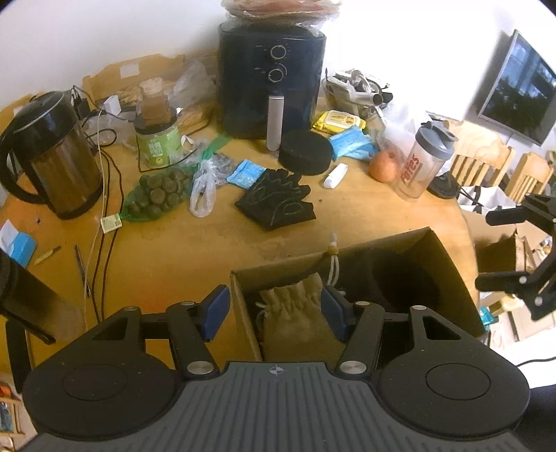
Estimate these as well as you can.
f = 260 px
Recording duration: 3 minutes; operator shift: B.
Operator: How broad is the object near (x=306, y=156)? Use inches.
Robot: 4.9 inches
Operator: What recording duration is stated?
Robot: The stated recording duration is 3 minutes.
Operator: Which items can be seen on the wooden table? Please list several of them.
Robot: Open box, black cloth, plastic bags, kettle, jars, cables
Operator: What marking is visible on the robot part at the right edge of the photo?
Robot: The dark part has several pale round dots on it.
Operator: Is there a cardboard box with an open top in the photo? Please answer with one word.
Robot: Yes
